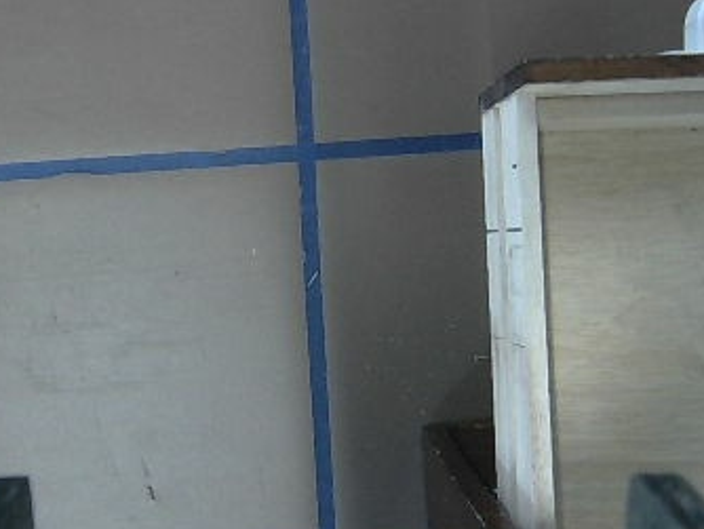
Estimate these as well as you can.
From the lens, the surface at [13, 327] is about 0.556 meters away.
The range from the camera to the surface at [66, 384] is 0.563 meters.
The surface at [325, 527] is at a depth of 0.588 meters.
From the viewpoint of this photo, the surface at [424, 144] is 0.569 meters away.
